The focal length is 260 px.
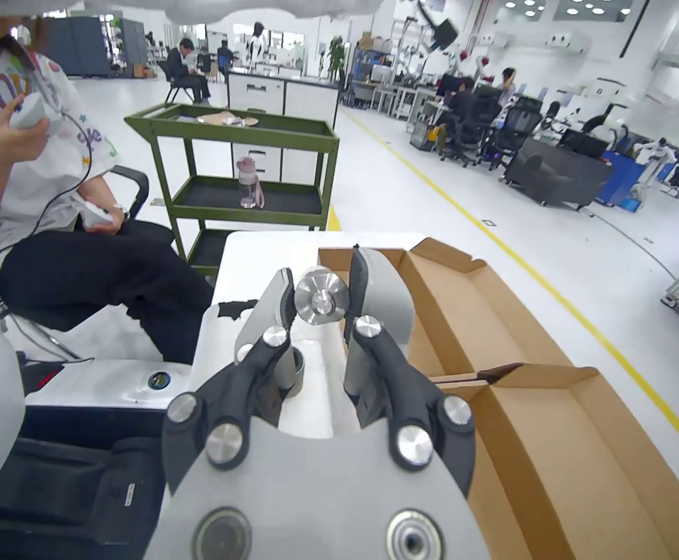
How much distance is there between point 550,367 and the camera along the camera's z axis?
363 millimetres

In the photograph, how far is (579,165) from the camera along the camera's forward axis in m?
2.743

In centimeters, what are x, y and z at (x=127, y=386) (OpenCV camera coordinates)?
(-47.5, 27.5, 56.8)

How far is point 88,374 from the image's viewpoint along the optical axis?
22.78 inches

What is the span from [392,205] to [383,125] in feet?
12.894

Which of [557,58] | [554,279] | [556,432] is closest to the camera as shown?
[556,432]

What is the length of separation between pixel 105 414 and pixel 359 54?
23.097ft

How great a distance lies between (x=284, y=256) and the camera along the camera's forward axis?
25.28 inches

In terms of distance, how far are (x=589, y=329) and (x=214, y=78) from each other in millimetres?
6685

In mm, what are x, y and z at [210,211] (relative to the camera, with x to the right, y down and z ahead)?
(-495, -235, 1035)

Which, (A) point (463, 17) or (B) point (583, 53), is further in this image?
(A) point (463, 17)

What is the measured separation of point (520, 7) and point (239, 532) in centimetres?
836.7

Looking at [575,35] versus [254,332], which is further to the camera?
[575,35]

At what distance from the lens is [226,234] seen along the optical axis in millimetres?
1424

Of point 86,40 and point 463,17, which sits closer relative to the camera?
point 86,40

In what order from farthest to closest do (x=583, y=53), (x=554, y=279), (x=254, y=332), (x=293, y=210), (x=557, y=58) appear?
(x=557, y=58) > (x=583, y=53) > (x=554, y=279) > (x=293, y=210) > (x=254, y=332)

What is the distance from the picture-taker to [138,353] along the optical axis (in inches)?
38.01

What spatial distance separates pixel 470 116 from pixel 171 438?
4799mm

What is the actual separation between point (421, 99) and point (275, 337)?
596.1 centimetres

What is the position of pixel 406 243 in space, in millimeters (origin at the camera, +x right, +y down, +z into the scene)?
(219, -75, 739)

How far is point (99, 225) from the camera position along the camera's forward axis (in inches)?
21.45

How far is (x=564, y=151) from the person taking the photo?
9.192ft

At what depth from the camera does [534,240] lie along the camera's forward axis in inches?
89.13
